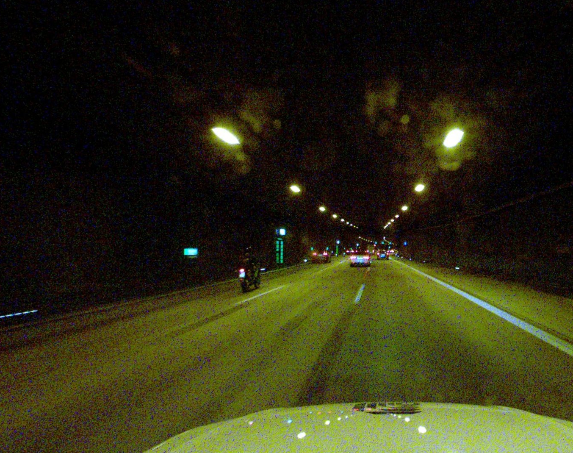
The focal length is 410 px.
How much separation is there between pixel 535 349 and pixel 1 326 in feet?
36.3

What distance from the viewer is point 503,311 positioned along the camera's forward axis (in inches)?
360

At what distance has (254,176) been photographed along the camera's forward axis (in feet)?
73.2

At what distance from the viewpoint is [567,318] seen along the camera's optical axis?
773 cm

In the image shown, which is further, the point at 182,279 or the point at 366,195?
the point at 366,195

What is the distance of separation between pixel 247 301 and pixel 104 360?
22.9ft

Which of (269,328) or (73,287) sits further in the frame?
(73,287)

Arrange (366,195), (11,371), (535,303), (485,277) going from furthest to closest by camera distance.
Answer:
(366,195) > (485,277) > (535,303) > (11,371)

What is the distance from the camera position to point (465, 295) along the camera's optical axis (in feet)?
41.8

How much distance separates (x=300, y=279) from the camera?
73.1ft

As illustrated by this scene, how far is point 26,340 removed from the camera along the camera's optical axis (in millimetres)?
8678

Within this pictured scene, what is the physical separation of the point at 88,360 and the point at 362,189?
61.4 ft

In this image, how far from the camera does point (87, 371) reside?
6.11 m

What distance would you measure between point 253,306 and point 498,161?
12.5 metres

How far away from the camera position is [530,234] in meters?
16.2

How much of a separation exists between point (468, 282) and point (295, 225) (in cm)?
3169

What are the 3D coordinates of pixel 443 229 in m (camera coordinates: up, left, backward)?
(-0.15, -15.79, -39.19)

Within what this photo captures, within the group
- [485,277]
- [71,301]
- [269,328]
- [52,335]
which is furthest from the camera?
[485,277]

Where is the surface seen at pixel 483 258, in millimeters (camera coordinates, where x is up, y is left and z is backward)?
(-1928, -12425, -23940)

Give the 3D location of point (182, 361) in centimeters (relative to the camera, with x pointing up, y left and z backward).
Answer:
(-191, 141, -628)

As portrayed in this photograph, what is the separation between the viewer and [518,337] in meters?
6.26

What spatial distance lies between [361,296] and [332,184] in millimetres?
10288
